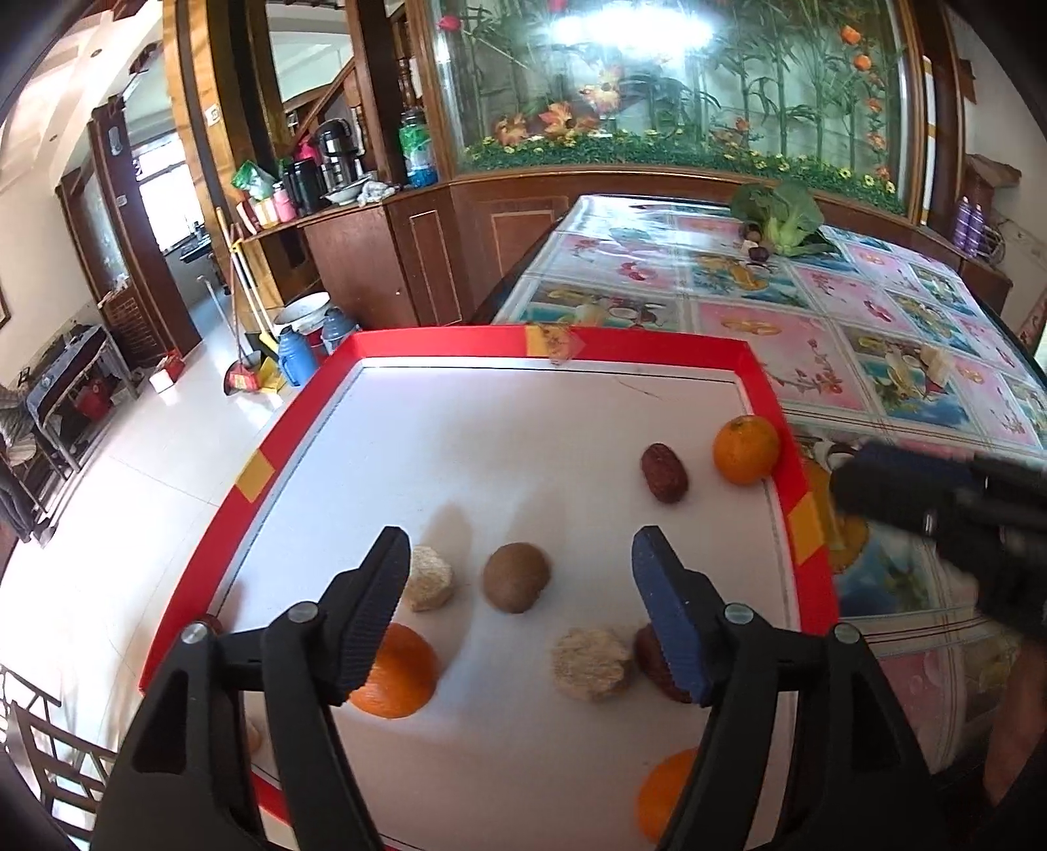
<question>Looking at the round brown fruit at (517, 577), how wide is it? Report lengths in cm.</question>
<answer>2.1 cm</answer>
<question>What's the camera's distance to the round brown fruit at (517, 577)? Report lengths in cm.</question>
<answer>12.5 cm</answer>
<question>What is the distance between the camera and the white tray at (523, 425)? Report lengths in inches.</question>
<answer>8.0 in</answer>
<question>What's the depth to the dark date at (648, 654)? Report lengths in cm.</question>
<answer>10.7 cm</answer>
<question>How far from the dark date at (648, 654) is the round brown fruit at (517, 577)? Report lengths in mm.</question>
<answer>50 mm</answer>
